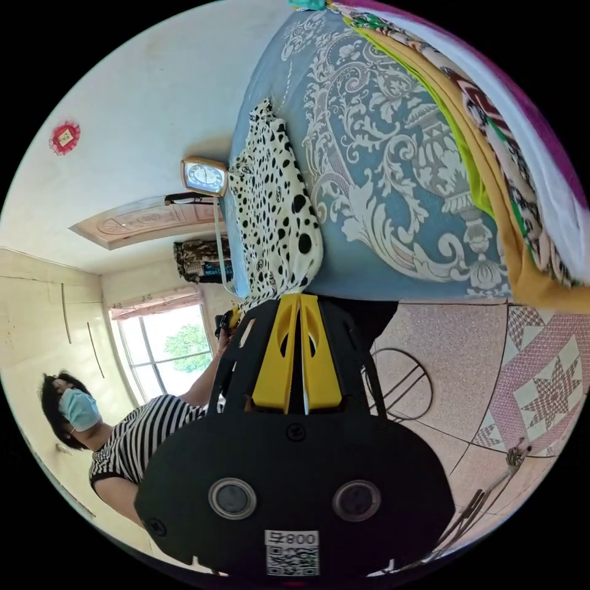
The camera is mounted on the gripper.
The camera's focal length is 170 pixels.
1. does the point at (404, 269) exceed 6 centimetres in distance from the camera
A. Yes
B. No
A
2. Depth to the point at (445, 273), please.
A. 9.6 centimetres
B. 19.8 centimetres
A
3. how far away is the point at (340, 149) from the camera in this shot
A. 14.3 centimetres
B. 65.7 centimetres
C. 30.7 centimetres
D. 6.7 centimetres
A
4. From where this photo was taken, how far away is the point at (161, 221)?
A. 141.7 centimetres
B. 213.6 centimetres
A
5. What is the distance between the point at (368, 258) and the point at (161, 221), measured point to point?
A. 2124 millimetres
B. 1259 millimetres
A
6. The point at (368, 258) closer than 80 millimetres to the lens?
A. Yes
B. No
B
